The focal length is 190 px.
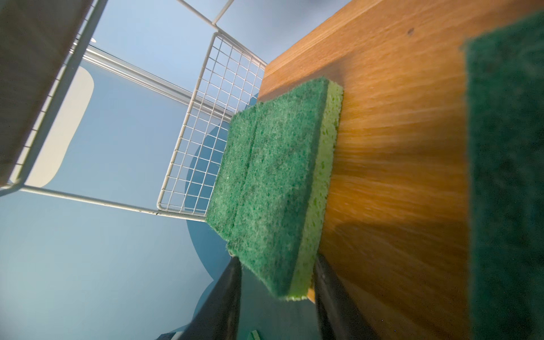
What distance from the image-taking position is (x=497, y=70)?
0.207 feet

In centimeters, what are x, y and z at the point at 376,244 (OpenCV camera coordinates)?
(4.5, 3.4, 8.2)

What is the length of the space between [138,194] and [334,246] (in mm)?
669

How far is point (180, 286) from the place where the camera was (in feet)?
2.104

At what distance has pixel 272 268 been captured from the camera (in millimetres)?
101

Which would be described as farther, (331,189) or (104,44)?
(104,44)

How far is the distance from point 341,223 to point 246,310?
1.860ft

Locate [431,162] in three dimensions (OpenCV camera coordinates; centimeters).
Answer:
(6.1, 0.1, 7.3)

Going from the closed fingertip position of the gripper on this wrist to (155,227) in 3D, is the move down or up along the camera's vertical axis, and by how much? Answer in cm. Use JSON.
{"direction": "down", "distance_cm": 15.1}

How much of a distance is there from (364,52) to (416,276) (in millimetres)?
111

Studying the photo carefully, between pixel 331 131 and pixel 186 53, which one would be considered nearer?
pixel 331 131

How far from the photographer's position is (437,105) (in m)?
0.076

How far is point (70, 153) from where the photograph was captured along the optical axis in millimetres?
513

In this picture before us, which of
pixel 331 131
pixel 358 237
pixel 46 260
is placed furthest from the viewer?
pixel 46 260

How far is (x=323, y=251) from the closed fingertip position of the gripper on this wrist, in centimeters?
2.8

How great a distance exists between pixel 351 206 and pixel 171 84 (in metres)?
0.701

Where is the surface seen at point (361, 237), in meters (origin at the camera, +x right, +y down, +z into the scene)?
(0.041, 0.033, 0.088)

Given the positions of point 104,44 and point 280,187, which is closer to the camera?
point 280,187

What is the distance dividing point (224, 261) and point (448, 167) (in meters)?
0.788

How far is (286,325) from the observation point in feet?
1.344

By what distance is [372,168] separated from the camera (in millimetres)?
92

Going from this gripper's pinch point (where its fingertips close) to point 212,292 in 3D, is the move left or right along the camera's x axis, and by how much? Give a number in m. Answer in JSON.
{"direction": "left", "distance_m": 0.023}

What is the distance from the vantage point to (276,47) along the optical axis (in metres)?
0.397

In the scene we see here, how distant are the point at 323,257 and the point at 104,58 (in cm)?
75.4

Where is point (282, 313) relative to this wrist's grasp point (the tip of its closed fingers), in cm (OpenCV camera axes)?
(2.3, 26.8, 32.9)

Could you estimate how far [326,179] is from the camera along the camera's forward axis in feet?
0.356

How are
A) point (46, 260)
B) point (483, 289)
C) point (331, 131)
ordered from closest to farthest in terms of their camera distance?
point (483, 289) < point (331, 131) < point (46, 260)
